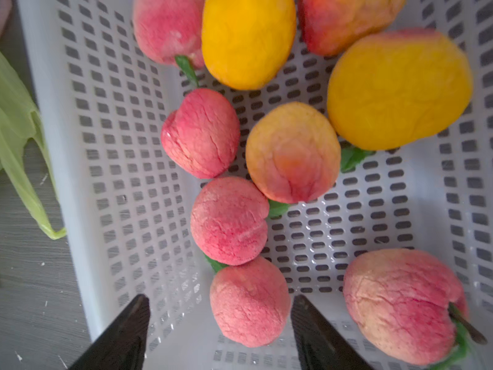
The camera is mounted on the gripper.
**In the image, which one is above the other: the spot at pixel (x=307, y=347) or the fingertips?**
The fingertips

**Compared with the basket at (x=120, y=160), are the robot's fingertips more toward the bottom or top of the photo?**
Bottom

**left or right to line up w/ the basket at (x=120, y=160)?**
Left

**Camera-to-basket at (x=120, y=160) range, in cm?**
15.4 cm

